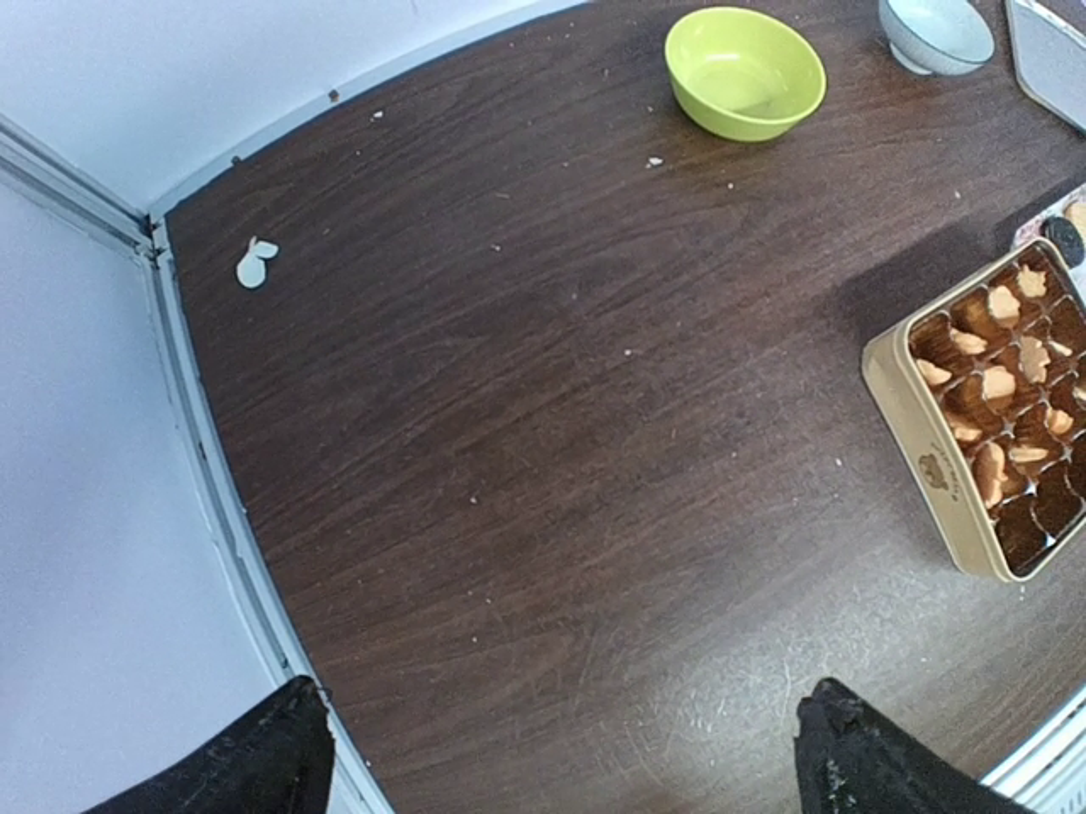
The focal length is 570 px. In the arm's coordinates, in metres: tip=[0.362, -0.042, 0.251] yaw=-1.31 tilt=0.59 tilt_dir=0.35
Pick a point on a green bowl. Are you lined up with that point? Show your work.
Green bowl: at (749, 77)
Spot straight below the gripper: (587, 581)
Error right in the picture ≈ 0.126 m
Error up in the picture ≈ 0.357 m
Picture right, in the arm's axes = (cos(yaw), sin(yaw)) = (cos(-1.31), sin(-1.31)) = (0.258, -0.966)
Picture up, in the arm's axes = (-sin(yaw), cos(yaw)) = (0.966, 0.258)
Move = error right * picture right + error up * picture up = 0.126 * (0.258, -0.966) + 0.357 * (0.966, 0.258) = (0.377, -0.030) m
Goal = tip + move = (0.362, -0.042) + (0.377, -0.030) = (0.739, -0.072) m
Distance to move = sqrt(0.377^2 + (-0.030)^2) = 0.378 m
Lined up (within 0.02 m)? 0.378 >= 0.02, so no
